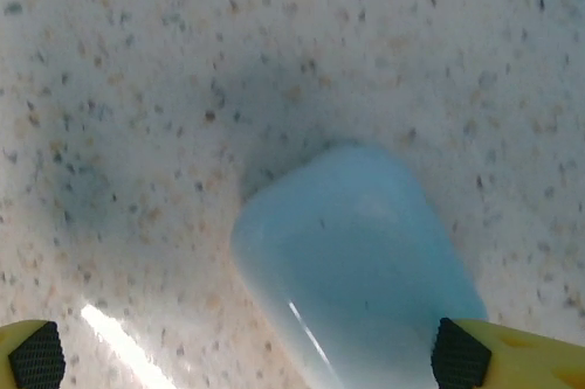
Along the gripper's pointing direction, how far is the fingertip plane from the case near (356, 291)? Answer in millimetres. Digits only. 9
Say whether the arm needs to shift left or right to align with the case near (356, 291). right
